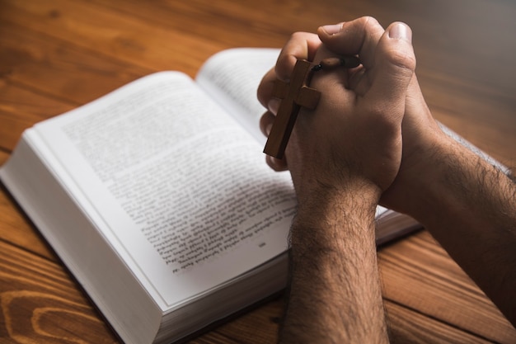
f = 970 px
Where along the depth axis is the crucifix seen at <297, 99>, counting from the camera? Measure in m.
0.507 meters

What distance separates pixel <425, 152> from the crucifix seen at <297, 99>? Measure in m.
0.075 meters

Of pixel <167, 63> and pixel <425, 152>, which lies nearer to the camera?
Pixel <425, 152>

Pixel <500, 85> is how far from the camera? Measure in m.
0.725 meters

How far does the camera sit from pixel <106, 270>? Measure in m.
0.508 meters

